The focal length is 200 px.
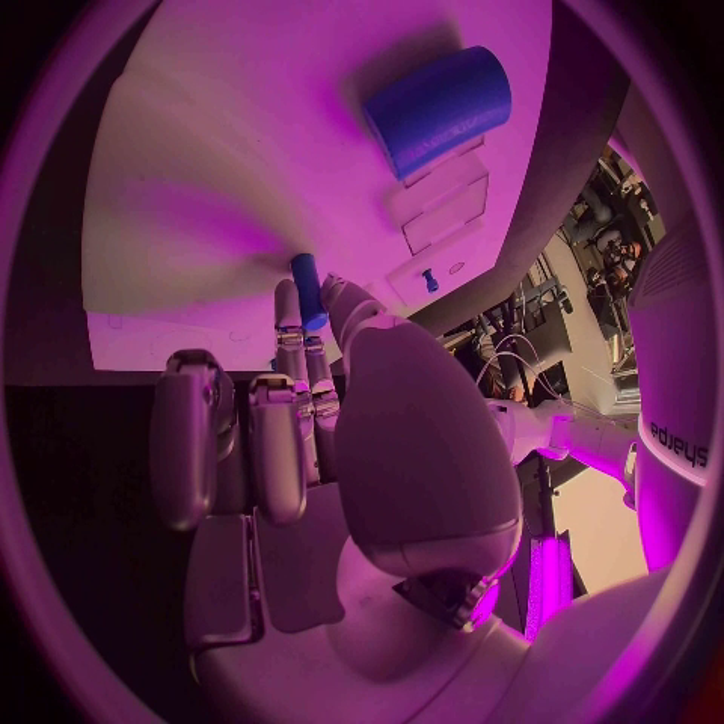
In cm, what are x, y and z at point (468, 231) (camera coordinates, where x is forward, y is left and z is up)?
(17.1, -11.3, 10.5)

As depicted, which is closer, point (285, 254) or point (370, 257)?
point (285, 254)

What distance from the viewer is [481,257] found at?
0.796ft

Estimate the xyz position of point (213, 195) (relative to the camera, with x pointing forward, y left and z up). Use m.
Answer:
(0.073, 0.071, 0.066)

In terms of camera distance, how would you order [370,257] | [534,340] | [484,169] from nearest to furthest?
[484,169], [370,257], [534,340]

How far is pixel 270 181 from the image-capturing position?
8.3 cm

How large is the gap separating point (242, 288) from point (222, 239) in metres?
0.047

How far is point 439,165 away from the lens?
9.2cm

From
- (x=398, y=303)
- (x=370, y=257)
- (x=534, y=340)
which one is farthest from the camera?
(x=534, y=340)

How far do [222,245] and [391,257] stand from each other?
14.2cm

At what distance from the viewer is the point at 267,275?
0.464 feet

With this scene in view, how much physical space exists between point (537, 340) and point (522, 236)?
1.379m

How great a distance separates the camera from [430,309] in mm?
384

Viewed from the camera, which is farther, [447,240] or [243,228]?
[447,240]

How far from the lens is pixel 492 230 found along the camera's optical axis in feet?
0.617

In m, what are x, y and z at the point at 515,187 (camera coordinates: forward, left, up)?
(0.133, -0.153, 0.134)

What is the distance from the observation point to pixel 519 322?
1.183 metres

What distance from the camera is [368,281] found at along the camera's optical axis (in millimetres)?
204

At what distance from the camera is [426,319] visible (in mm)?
430

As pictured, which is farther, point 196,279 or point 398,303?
point 398,303

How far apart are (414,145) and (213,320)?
182 millimetres

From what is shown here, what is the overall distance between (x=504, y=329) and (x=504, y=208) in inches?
29.45

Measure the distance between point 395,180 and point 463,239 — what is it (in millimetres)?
111
